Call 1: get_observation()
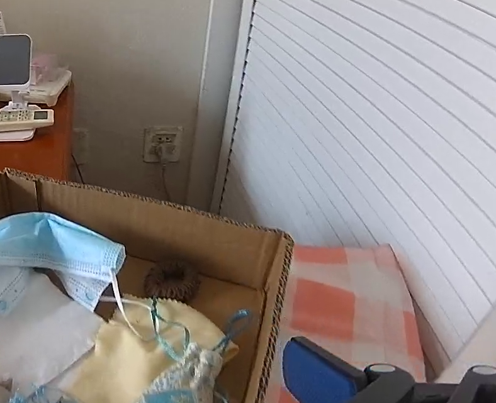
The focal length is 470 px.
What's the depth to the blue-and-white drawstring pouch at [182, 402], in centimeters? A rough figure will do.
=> 26
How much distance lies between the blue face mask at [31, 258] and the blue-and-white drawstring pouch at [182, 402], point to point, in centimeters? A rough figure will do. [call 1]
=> 16
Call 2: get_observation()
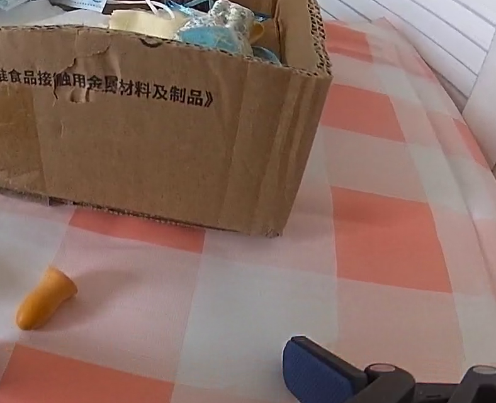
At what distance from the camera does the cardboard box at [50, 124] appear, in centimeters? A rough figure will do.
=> 15
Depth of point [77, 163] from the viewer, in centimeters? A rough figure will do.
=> 17
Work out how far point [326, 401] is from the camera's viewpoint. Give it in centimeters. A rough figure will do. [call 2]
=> 12
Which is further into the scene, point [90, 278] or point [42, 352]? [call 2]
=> point [90, 278]
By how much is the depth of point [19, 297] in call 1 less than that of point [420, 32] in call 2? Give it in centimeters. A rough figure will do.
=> 13
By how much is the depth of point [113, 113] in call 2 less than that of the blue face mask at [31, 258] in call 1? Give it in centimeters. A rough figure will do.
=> 17
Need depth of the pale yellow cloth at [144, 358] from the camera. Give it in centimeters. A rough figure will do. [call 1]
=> 29
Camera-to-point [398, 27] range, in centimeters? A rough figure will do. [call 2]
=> 46
